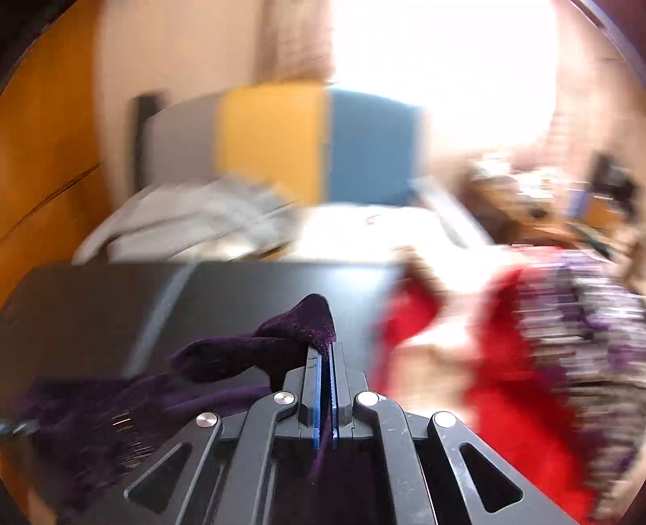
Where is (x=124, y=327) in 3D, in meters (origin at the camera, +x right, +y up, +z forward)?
(-0.307, -0.074, 0.287)

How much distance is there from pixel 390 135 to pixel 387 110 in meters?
0.094

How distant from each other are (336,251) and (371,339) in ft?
0.975

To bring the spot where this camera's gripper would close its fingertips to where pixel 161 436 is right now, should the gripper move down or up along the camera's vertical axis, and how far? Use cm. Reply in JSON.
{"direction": "down", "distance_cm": 12.6}

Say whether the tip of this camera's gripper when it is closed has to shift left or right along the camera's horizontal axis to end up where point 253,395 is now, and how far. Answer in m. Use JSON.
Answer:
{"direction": "left", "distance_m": 0.070}

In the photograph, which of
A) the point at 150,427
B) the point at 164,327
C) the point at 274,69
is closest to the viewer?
the point at 150,427

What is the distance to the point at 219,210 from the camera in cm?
64.5

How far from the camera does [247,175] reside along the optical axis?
0.789 metres

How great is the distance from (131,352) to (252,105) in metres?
0.810

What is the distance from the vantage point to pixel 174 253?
0.580m

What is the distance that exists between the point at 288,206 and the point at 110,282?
0.540 m

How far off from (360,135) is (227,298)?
70.0cm

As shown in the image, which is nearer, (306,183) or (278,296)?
(278,296)

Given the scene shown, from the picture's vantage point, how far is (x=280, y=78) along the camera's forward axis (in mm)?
710

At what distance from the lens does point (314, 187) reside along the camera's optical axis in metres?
0.818

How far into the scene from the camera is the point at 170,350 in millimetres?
271

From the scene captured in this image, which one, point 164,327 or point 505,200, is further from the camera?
point 505,200

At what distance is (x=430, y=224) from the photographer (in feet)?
2.138

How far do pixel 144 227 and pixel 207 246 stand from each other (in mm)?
231

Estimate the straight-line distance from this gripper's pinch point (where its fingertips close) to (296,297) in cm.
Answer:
21.9

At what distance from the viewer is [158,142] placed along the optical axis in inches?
28.32

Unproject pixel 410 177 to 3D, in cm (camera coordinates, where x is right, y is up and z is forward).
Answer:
(32.0, 37.0, 80.9)

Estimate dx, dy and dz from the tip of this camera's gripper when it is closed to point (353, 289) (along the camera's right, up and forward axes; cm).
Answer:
(4.4, 2.2, 23.0)

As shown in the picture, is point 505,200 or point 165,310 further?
point 505,200

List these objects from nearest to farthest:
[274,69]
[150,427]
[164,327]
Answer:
[150,427] < [164,327] < [274,69]

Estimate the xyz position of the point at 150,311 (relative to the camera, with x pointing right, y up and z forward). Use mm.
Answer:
(-267, -49, 314)

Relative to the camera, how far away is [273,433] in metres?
0.059
